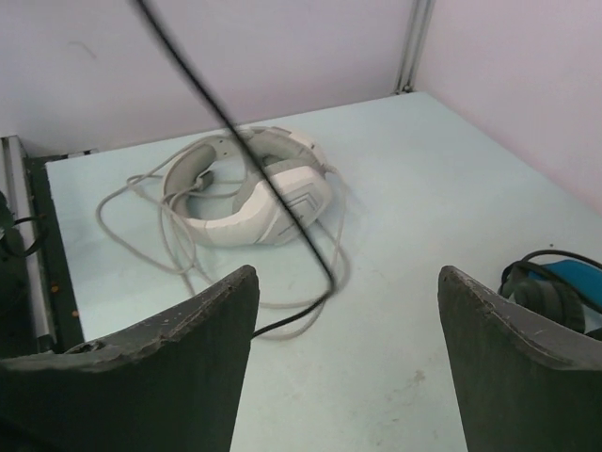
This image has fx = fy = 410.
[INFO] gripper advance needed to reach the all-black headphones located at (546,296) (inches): 4
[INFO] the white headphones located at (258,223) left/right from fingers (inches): left 4
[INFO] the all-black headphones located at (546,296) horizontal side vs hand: right
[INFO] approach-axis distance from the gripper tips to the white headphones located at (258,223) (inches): 8
